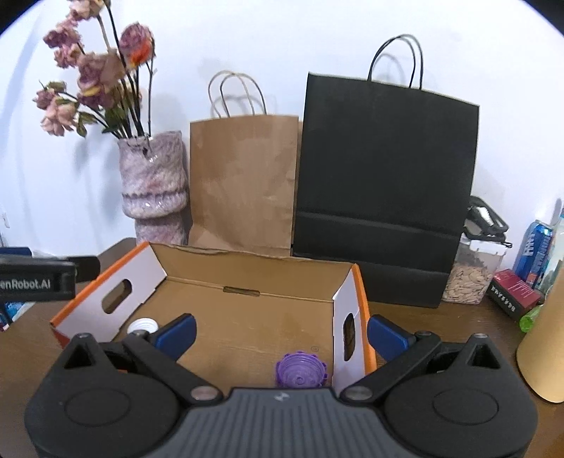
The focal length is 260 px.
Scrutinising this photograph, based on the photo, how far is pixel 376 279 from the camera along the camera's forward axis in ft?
1.234

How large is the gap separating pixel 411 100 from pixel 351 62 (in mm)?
147

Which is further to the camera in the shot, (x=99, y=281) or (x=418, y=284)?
(x=418, y=284)

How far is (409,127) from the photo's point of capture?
284 millimetres

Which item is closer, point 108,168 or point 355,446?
point 355,446

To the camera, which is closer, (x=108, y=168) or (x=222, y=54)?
(x=222, y=54)

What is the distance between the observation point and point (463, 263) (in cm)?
34.6

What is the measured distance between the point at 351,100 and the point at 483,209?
0.900 ft

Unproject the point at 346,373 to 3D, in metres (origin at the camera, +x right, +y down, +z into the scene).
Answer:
(0.061, 0.115, 0.229)

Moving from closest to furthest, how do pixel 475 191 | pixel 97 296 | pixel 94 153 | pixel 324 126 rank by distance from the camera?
pixel 97 296 → pixel 324 126 → pixel 475 191 → pixel 94 153

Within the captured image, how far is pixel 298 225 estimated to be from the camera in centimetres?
37.1

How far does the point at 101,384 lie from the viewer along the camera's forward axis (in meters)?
0.049

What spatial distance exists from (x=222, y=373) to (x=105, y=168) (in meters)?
0.581

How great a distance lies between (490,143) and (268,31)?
0.450m

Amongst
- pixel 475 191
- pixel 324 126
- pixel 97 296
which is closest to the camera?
pixel 97 296

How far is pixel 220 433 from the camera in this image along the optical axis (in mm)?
42

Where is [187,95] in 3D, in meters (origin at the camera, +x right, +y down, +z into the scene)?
(-0.187, -0.310, 0.416)

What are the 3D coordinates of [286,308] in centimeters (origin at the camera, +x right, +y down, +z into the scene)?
(0.4, 7.6, 36.4)

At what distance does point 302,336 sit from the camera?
0.318 meters

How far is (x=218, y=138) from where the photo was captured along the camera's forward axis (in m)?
0.399

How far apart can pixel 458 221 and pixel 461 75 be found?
0.903 ft

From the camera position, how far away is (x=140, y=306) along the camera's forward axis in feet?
1.118

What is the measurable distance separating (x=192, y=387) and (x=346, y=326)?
25.6 cm
